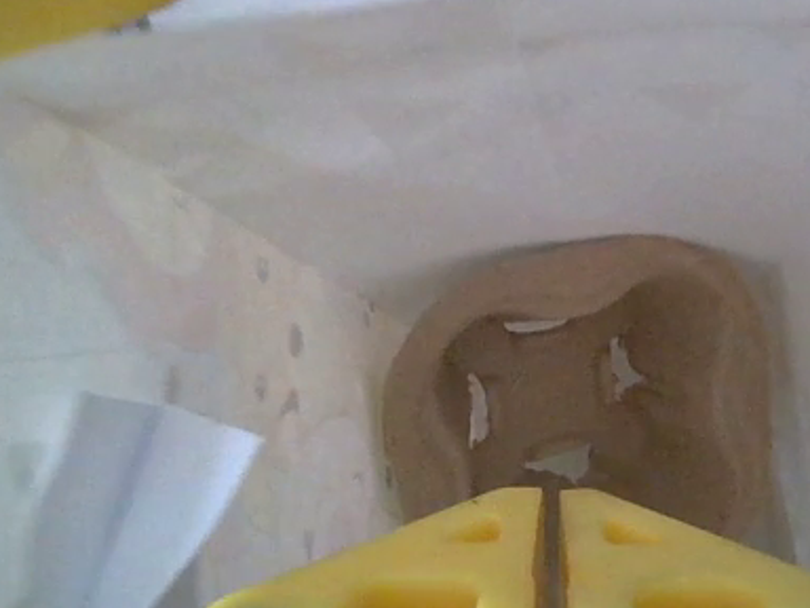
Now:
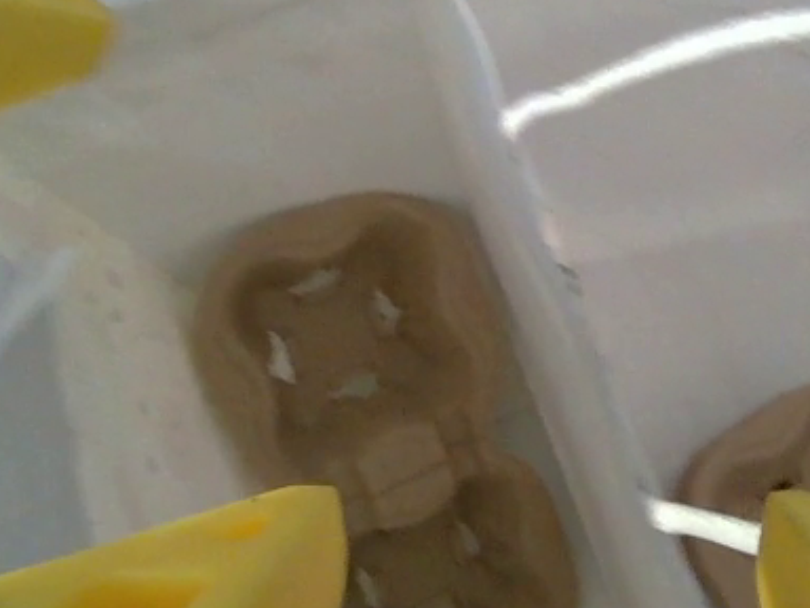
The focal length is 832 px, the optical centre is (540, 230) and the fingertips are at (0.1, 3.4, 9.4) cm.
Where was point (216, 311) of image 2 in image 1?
[420, 377]
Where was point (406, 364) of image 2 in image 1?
[630, 442]
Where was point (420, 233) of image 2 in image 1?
[710, 302]
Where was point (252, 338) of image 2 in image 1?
[453, 405]
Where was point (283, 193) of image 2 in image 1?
[544, 227]
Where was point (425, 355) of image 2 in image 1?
[661, 442]
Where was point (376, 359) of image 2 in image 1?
[594, 430]
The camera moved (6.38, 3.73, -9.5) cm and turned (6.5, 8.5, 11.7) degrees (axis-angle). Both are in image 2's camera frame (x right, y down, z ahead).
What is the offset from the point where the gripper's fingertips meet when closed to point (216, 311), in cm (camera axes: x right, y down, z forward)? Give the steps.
Same point in image 1: (420, 377)
Lens distortion: small
Corrected for the turn = (420, 377) rotated by (-6.5, -8.5, -11.7) degrees = (330, 518)
Parallax in y = 518 - 311 = 207 px
Pixels from centre = 518 - 230 = 288 px
Depth = (focal length * move down - pixels from centre * move ahead) / parallax = (832 * 3.73 - 288 * (-9.5)) / 207 = (3103.36 - (-2736)) / 207 = 5839.36 / 207 = 28.2 cm
Right of the camera = (x - centre x) * depth / focal length = (216 - 540) * 28.2 / 832 = -11.0 cm
Down from the camera = (y - centre y) * depth / focal length = (311 - 230) * 28.2 / 832 = 2.7 cm
From the fingertips = (right, down, depth) - fingertips = (-11.0, 2.7, 28.2) - (0.1, 3.4, 9.4) = (-11.1, -0.7, 18.8) cm
Between the fingers? no
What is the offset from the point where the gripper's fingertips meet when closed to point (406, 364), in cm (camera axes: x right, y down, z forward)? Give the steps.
Same point in image 1: (630, 442)
Lens distortion: small
Corrected for the turn = (630, 442) rotated by (-6.5, -8.5, -11.7) degrees = (560, 532)
Parallax in y = 532 - 364 = 168 px
Pixels from centre = 532 - 230 = 302 px
Depth = (focal length * move down - pixels from centre * move ahead) / parallax = (832 * 3.73 - 302 * (-9.5)) / 168 = (3103.36 - (-2869)) / 168 = 5972.36 / 168 = 35.5 cm
Right of the camera = (x - centre x) * depth / focal length = (406 - 540) * 35.5 / 832 = -5.7 cm
Down from the camera = (y - centre y) * depth / focal length = (364 - 230) * 35.5 / 832 = 5.7 cm
From the fingertips = (right, down, depth) - fingertips = (-5.7, 5.7, 35.5) - (0.1, 3.4, 9.4) = (-5.8, 2.3, 26.1) cm
Between the fingers? no
